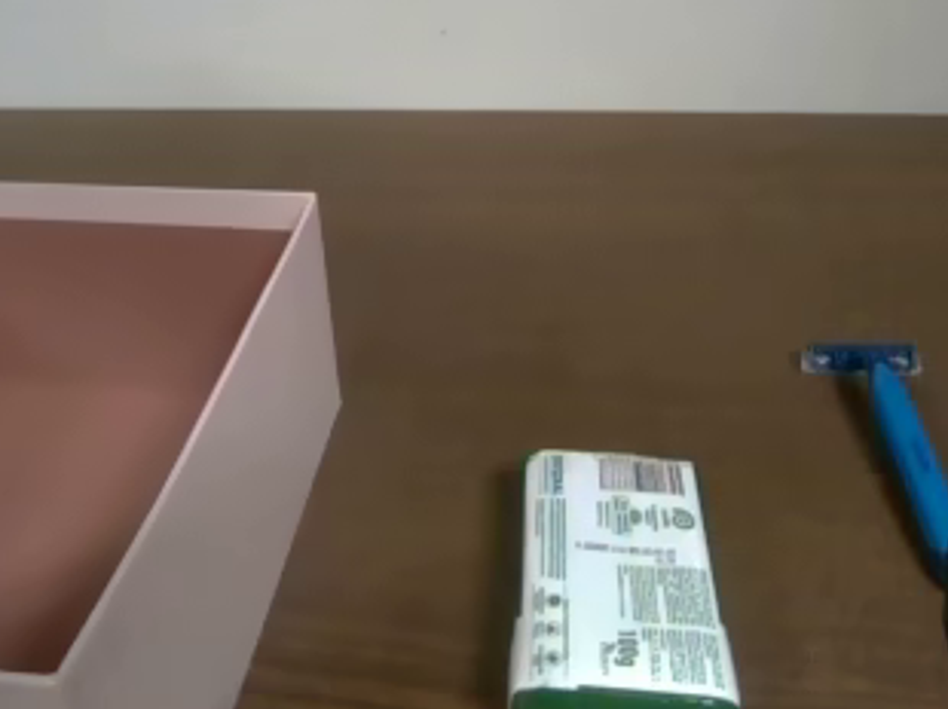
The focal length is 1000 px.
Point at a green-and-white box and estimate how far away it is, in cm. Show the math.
Position in the image: (622, 661)
Edge pixels: (524, 599), (716, 612)
Apparent size = √((716 - 524)² + (612 - 599)²) = 192 px
Physical size ≈ 5.0 cm
Distance = focal length × physical size / apparent size = 1000 × 5.0 / 192 = 26.0 cm
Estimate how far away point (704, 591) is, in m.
0.266
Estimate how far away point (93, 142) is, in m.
0.621
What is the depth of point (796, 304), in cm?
43.0
